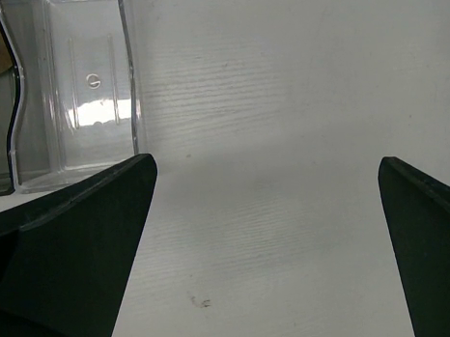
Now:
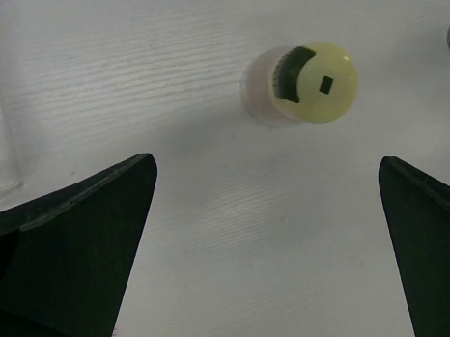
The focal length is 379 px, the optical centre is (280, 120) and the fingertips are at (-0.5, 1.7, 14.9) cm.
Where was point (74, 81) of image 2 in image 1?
[198, 78]
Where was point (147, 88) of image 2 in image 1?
[256, 88]
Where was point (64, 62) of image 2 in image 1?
[191, 61]
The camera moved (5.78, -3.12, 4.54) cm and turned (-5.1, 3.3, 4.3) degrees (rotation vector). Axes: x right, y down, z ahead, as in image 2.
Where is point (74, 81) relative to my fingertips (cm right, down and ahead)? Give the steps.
Same point in image 1: (198, 78)
Lens distortion: small
With the camera's turn undone = (198, 78) rotated by (5.1, -3.3, -4.3) degrees = (169, 50)
Disparity in x = 169 − 74 = 95 px
Pixels from centre = 169 − 280 = -111 px
Depth = (focal length × move right − pixels from centre × move ahead) / disparity = (379 × 5.78 − (-111) × 4.54) / 95 = (2190.62 − (-503.94)) / 95 = 2694.56 / 95 = 28.4 cm
Right of the camera ≈ -15.7 cm
Down from the camera ≈ -2.9 cm
Offset = (right, down, depth) − fingertips = (-15.7, -2.9, 28.4) − (-0.5, 1.7, 14.9) = (-15.2, -4.6, 13.5) cm
Is that point where the fingertips would close? no
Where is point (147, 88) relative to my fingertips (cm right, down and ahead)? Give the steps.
Same point in image 1: (256, 88)
Lens distortion: small
With the camera's turn undone = (256, 88) rotated by (5.1, -3.3, -4.3) degrees = (230, 56)
Disparity in x = 230 − 147 = 83 px
Pixels from centre = 230 − 280 = -50 px
Depth = (focal length × move right − pixels from centre × move ahead) / disparity = (379 × 5.78 − (-50) × 4.54) / 83 = (2190.62 − (-227)) / 83 = 2417.62 / 83 = 29.1 cm
Right of the camera ≈ -10.4 cm
Down from the camera ≈ -2.5 cm
Offset = (right, down, depth) − fingertips = (-10.4, -2.5, 29.1) − (-0.5, 1.7, 14.9) = (-9.9, -4.2, 14.2) cm
Is that point where the fingertips would close? no
